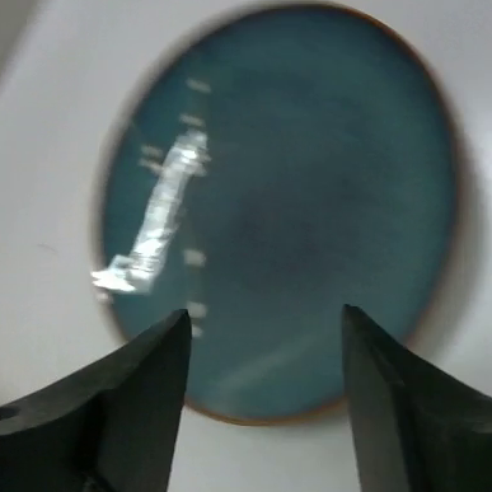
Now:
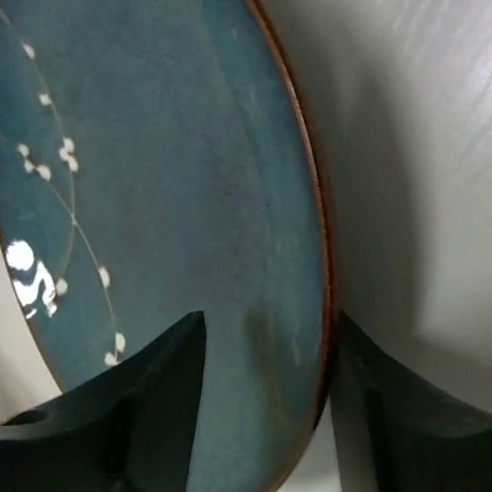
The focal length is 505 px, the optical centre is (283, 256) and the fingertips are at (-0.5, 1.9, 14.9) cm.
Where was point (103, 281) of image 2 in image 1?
[196, 261]
